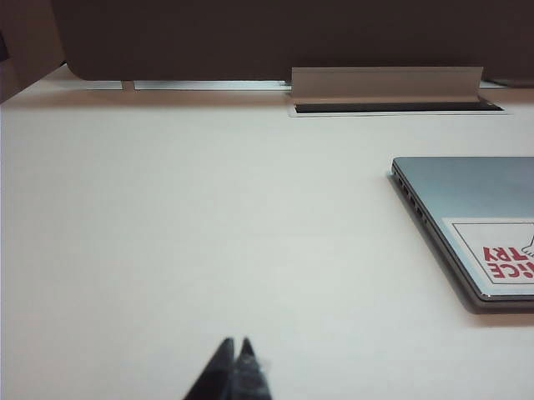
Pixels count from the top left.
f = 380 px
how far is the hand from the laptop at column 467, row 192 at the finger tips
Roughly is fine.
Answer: 37cm
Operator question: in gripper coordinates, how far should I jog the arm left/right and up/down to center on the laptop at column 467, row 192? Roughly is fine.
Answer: right: 21cm / down: 10cm
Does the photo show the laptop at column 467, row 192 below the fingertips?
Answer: no
